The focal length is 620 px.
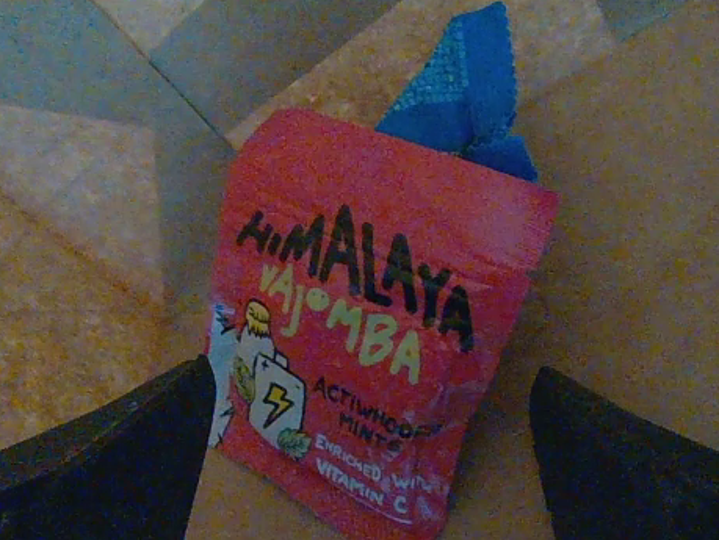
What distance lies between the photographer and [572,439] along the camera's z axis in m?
0.114

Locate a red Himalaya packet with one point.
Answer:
[364, 340]

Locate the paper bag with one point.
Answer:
[700, 204]

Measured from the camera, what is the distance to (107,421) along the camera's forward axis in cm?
10.3

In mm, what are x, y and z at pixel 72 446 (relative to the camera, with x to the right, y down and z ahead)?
(-43, 26, 91)

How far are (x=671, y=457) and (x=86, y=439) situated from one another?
88 millimetres

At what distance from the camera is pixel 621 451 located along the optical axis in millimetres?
91

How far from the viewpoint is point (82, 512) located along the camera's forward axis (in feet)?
0.276

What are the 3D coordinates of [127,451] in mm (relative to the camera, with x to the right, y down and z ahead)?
(-38, 30, 99)

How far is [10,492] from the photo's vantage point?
0.230ft

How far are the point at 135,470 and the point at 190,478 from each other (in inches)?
1.22

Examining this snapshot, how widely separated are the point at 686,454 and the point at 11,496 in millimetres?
90

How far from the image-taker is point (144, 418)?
0.107 metres

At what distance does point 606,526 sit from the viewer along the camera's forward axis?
96 millimetres

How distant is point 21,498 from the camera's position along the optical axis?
0.071 metres

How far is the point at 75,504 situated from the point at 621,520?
0.079 m
